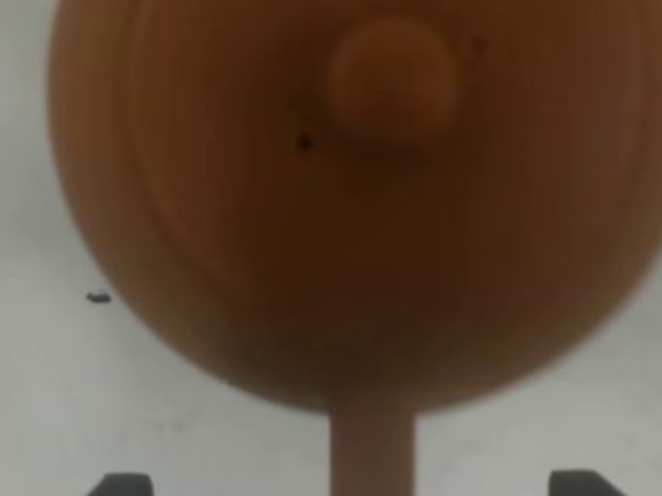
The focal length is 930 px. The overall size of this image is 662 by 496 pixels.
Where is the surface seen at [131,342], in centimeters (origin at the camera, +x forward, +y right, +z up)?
(18.8, -4.0, -1.9)

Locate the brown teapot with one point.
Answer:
(386, 155)

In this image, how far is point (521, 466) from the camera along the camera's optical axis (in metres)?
0.184

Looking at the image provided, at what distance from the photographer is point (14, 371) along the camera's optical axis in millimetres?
193

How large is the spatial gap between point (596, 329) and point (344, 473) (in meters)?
0.057

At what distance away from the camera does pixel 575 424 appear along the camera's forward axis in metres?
0.180

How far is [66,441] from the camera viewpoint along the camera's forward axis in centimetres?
19.5

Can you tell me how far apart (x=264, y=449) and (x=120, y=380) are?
3.3 cm

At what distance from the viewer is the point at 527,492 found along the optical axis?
18.5 centimetres

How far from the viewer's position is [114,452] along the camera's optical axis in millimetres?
194

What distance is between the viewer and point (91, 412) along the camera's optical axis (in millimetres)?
193

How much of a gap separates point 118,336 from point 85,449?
0.089 feet

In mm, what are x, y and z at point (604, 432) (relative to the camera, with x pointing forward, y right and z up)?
(180, 52, -35)

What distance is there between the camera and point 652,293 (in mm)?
172
